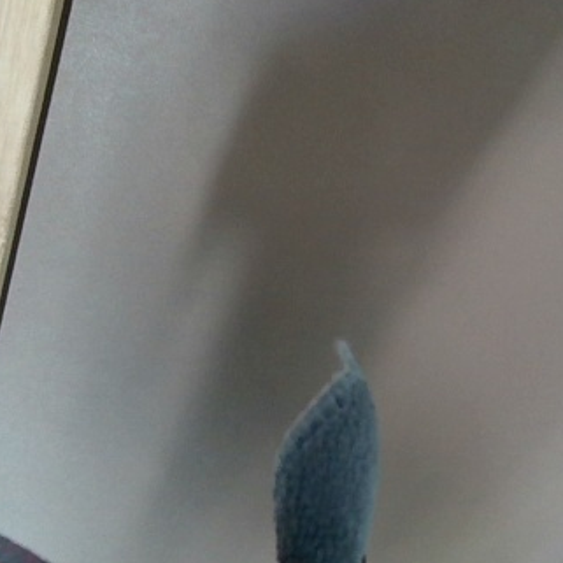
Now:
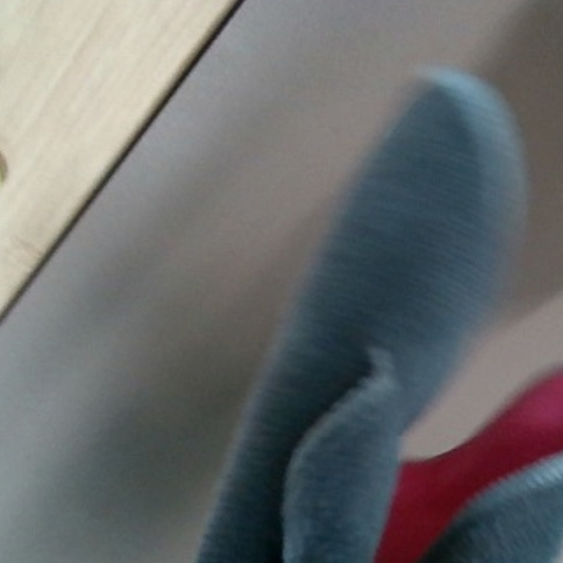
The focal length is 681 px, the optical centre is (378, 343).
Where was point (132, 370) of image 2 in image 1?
[146, 315]
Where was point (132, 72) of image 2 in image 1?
out of view
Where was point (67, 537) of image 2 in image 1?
[150, 498]
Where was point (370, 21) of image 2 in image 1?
out of view
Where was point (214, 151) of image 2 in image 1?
[138, 47]
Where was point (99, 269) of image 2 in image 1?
[73, 219]
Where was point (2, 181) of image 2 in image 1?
out of view
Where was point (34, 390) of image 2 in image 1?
[62, 364]
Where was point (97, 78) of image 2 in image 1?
out of view
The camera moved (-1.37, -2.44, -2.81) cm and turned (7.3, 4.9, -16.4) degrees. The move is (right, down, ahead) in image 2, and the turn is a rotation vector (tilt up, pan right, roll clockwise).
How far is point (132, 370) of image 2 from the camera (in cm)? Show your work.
In image 1: (146, 315)
Lens distortion: small
Without the rotation = (146, 315) rotated by (-7.3, -4.9, 16.4) degrees = (86, 326)
Shift in x = 86 - 132 = -46 px
Pixels from centre = 86 - 378 = -292 px
Depth = (focal length * move right - pixels from centre * move ahead) / shift = (681 * (-1.37) - (-292) * (-2.81)) / (-46) = (-932.97 - 820.52) / (-46) = -1753.49 / (-46) = 38.1 cm
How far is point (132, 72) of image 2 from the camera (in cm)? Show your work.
In image 1: out of view, so can't triangulate
Depth ~ 28.6 cm
